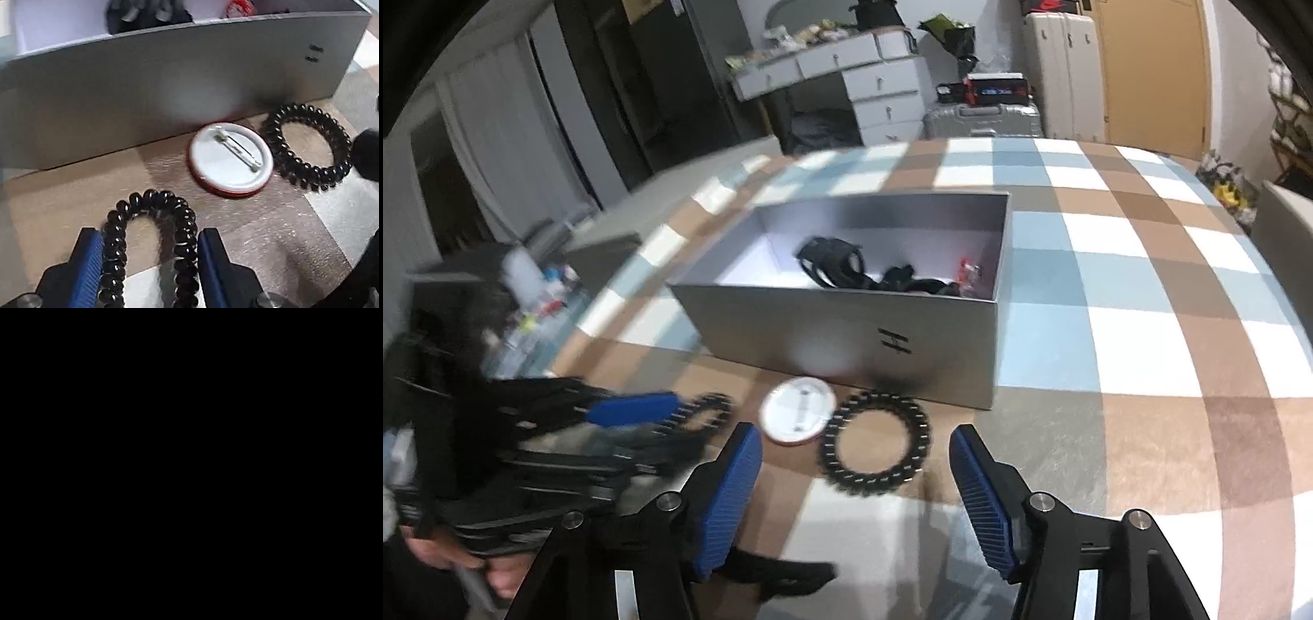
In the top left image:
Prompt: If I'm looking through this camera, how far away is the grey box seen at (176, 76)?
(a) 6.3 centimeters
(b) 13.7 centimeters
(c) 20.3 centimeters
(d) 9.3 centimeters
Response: b

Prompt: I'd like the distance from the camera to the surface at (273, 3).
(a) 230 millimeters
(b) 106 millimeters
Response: a

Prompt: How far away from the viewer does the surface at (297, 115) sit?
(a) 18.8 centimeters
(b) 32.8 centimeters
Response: a

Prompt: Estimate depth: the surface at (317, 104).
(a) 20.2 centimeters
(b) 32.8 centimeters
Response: a

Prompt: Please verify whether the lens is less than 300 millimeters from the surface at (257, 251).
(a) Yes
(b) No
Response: a

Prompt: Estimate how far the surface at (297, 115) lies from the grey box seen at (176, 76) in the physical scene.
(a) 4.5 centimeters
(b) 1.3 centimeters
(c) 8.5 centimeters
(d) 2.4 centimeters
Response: c

